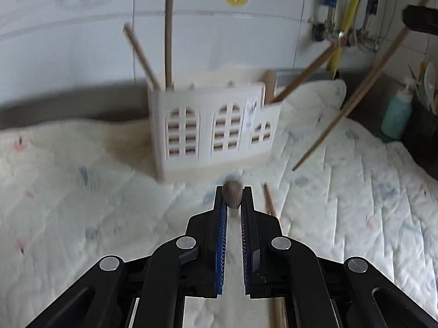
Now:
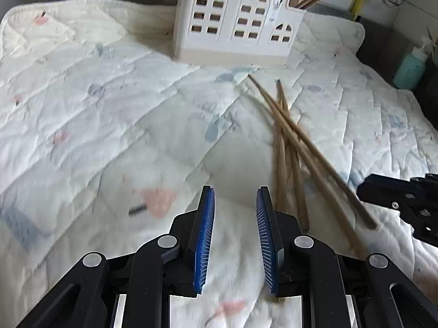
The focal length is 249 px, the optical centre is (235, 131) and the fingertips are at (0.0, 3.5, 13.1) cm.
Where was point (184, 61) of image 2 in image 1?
[169, 182]
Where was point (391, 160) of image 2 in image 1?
[383, 243]
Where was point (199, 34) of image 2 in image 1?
[178, 157]
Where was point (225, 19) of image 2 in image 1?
[201, 138]
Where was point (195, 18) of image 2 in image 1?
[171, 143]
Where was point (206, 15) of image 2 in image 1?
[181, 138]
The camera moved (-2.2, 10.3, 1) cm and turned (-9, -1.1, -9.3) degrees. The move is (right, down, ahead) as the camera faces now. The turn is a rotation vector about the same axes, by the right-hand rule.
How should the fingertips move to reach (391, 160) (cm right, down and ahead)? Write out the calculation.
In image 1: (383, 243)
Lens distortion: too large to triangulate
Estimated depth ≈ 27.7 cm
Right of the camera ≈ 20.3 cm
Down from the camera ≈ 3.7 cm
From the fingertips = (right, down, depth) - fingertips = (20.3, 3.7, 27.7) - (0.0, 3.5, 13.1) = (20.3, 0.2, 14.6) cm
Would the fingertips close on that exact spot? no
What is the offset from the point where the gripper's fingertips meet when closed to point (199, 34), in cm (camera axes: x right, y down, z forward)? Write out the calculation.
In image 1: (178, 157)
Lens distortion: too large to triangulate
Estimated depth ≈ 32.2 cm
Right of the camera ≈ -4.9 cm
Down from the camera ≈ -13.4 cm
From the fingertips = (right, down, depth) - fingertips = (-4.9, -13.4, 32.2) - (0.0, 3.5, 13.1) = (-4.9, -16.9, 19.1) cm
Would the fingertips close on that exact spot? no
